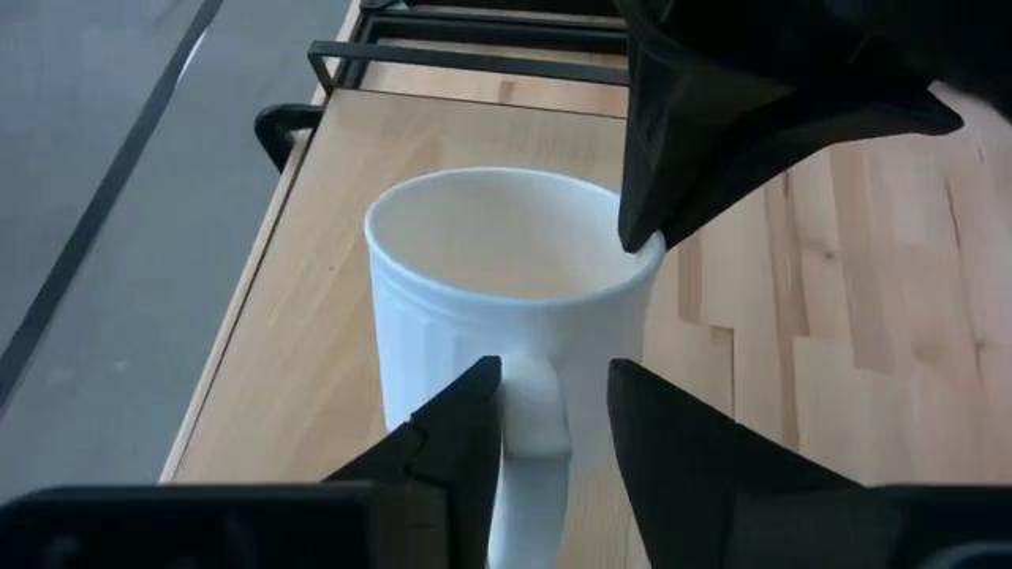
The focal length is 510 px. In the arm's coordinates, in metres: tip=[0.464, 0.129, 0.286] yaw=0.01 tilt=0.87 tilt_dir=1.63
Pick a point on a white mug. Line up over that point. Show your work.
White mug: pixel (508, 277)
Where the gripper would land: (557, 378)
Offset right in the image ≈ -0.013 m
Offset up in the image ≈ 0.045 m
Image right, in the arm's axes = (cos(yaw), sin(yaw)) = (cos(0.01), sin(0.01)) = (1.000, 0.010)
Image up, in the arm's axes = (-sin(yaw), cos(yaw)) = (-0.010, 1.000)
Move = offset right * image right + offset up * image up = -0.013 * (1.000, 0.010) + 0.045 * (-0.010, 1.000) = (-0.013, 0.045) m
New position = tip + move = (0.464, 0.129) + (-0.013, 0.045) = (0.451, 0.174) m
Distance to move = sqrt((-0.013)^2 + 0.045^2) = 0.047 m
Lined up before the move (within 0.02 m)? 0.047 >= 0.02, so no
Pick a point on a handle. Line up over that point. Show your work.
Handle: pixel (532, 495)
Where the gripper would land: (557, 378)
Offset right in the image ≈ -0.006 m
Offset up in the image ≈ -0.022 m
Image right, in the arm's axes = (cos(yaw), sin(yaw)) = (cos(0.01), sin(0.01)) = (1.000, 0.010)
Image up, in the arm's axes = (-sin(yaw), cos(yaw)) = (-0.010, 1.000)
Move = offset right * image right + offset up * image up = -0.006 * (1.000, 0.010) + (-0.022) * (-0.010, 1.000) = (-0.006, -0.022) m
New position = tip + move = (0.464, 0.129) + (-0.006, -0.022) = (0.458, 0.107) m
Distance to move = sqrt((-0.006)^2 + (-0.022)^2) = 0.023 m
Lined up before the move (within 0.02 m)? 0.023 >= 0.02, so no
